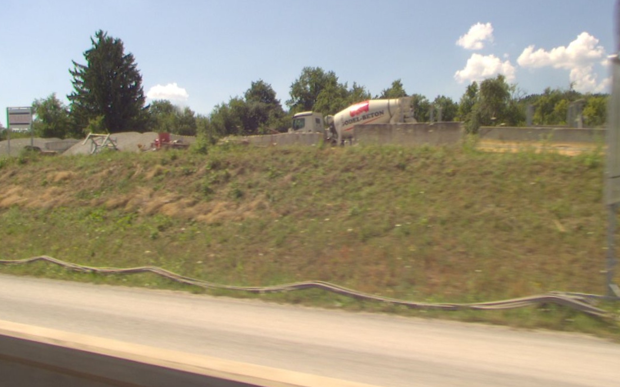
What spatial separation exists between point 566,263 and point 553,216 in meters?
2.35

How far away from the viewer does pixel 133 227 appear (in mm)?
17542

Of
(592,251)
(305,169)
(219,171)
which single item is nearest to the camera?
(592,251)

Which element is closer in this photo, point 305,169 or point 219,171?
point 305,169

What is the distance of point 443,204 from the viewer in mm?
14730

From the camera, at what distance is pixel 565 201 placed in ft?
44.2

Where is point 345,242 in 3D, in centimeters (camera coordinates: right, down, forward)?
(84, 114, 1382)

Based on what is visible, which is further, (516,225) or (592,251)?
(516,225)

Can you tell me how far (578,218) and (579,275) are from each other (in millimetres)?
2655

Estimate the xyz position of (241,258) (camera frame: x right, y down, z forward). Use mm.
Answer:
(-1668, 1517, 14062)

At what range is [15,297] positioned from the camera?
9221 mm

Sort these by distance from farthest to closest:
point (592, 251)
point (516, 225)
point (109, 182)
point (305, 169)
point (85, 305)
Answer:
1. point (109, 182)
2. point (305, 169)
3. point (516, 225)
4. point (592, 251)
5. point (85, 305)

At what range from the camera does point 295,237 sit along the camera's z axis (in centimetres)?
1483

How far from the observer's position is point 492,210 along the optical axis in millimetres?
13790

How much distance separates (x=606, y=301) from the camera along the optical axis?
331 inches

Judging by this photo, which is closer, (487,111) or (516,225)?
(516,225)

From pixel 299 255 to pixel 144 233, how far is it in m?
5.70

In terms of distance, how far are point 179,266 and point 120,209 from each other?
734cm

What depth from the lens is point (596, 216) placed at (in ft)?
41.2

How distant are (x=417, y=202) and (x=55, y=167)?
17.6 meters

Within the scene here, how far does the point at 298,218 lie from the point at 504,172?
220 inches

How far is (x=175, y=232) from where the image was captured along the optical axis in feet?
55.4

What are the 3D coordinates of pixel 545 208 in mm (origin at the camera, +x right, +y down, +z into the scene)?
(5456, 339, 13423)
